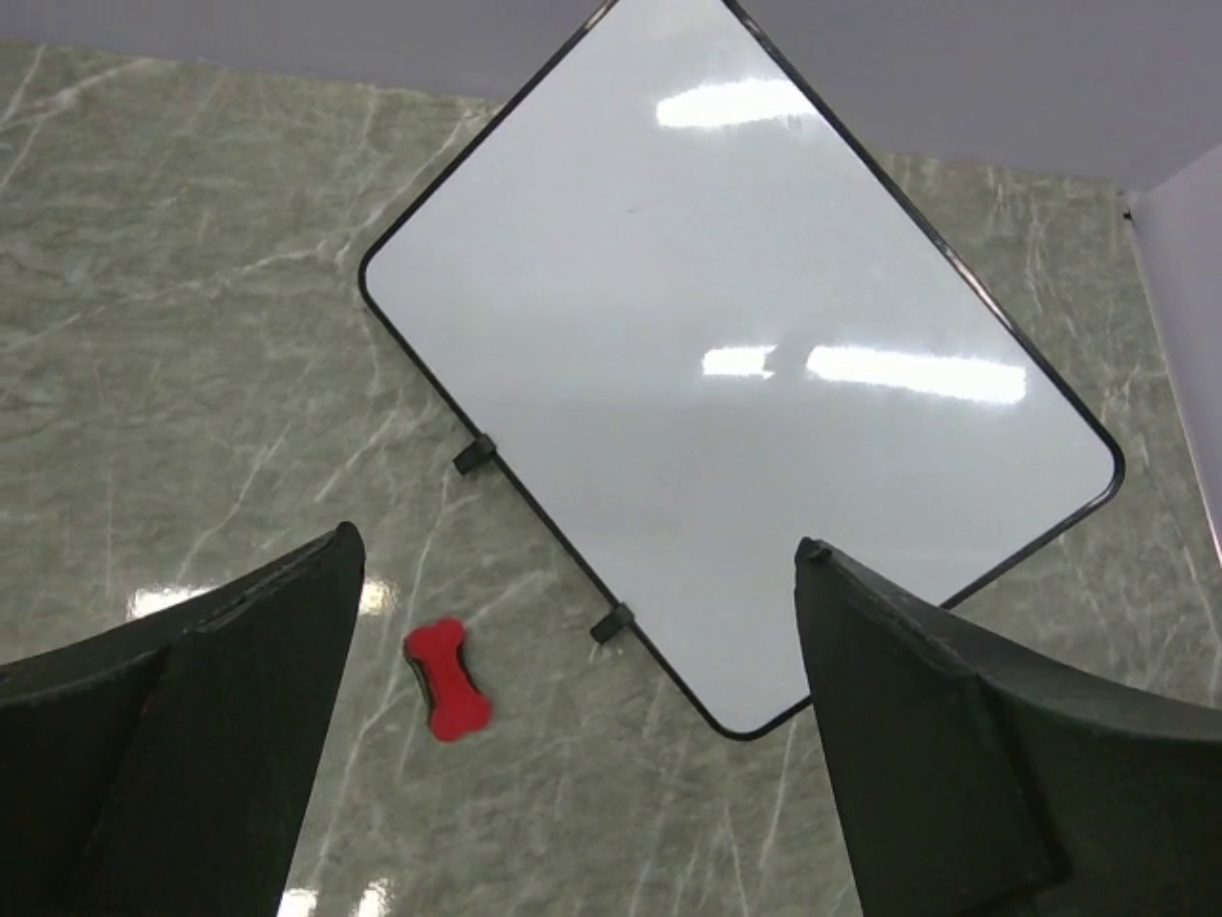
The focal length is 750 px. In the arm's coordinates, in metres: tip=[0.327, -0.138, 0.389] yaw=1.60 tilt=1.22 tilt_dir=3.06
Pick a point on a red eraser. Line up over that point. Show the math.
Red eraser: at (461, 711)
Spot straight below the gripper: (439, 657)
Error right in the image ≈ 0.016 m
Error up in the image ≈ -0.032 m
Image right, in the arm's axes = (cos(yaw), sin(yaw)) = (cos(1.60), sin(1.60)) = (-0.029, 1.000)
Image up, in the arm's axes = (-sin(yaw), cos(yaw)) = (-1.000, -0.029)
Move = error right × image right + error up × image up = 0.016 × (-0.029, 1.000) + (-0.032) × (-1.000, -0.029) = (0.032, 0.017) m
Target = tip + move = (0.327, -0.138) + (0.032, 0.017) = (0.359, -0.121) m
Distance to move = √(0.032² + 0.017²) = 0.036 m
Already lined up (within 0.02 m)? 0.036 ≥ 0.02, so no
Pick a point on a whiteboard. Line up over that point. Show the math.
Whiteboard: at (715, 344)
Spot straight below the gripper: (439, 657)
Error right in the image ≈ 0.142 m
Error up in the image ≈ 0.183 m
Image right, in the arm's axes = (cos(yaw), sin(yaw)) = (cos(1.60), sin(1.60)) = (-0.029, 1.000)
Image up, in the arm's axes = (-sin(yaw), cos(yaw)) = (-1.000, -0.029)
Move = error right × image right + error up × image up = 0.142 × (-0.029, 1.000) + 0.183 × (-1.000, -0.029) = (-0.187, 0.137) m
Target = tip + move = (0.327, -0.138) + (-0.187, 0.137) = (0.140, -0.001) m
Distance to move = √((-0.187)² + 0.137²) = 0.232 m
Already lined up (within 0.02 m)? 0.232 ≥ 0.02, so no
